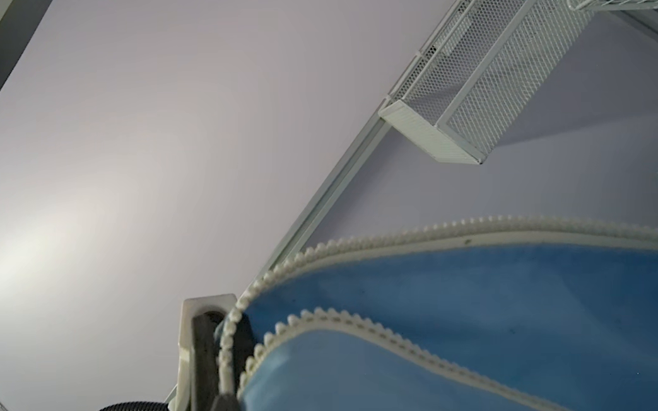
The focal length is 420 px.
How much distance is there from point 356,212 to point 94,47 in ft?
1.57

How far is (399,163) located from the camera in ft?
2.06

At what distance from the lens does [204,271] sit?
633mm

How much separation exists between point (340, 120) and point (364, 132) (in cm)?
4.3

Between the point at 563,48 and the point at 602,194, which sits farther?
the point at 602,194

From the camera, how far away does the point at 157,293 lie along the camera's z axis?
63.6 cm

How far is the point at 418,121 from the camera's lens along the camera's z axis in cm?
47.3

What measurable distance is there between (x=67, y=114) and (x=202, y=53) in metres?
0.25

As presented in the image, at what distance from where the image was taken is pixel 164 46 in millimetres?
609

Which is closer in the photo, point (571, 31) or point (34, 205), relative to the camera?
point (571, 31)

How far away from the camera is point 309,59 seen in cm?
60.9

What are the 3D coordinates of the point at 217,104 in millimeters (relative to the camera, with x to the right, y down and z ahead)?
(-170, -143, 615)

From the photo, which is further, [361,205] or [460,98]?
[361,205]

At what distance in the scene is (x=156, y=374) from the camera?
2.116 ft

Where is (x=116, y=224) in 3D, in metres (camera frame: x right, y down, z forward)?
(-0.341, 0.029, 0.630)

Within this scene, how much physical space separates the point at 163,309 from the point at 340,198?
0.32 m

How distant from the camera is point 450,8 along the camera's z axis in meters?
0.58

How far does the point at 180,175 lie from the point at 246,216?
12.1 cm

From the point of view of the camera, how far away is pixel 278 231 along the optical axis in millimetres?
627

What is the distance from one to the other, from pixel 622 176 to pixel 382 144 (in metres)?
0.30

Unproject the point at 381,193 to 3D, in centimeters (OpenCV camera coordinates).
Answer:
(6.8, -1.8, 63.3)
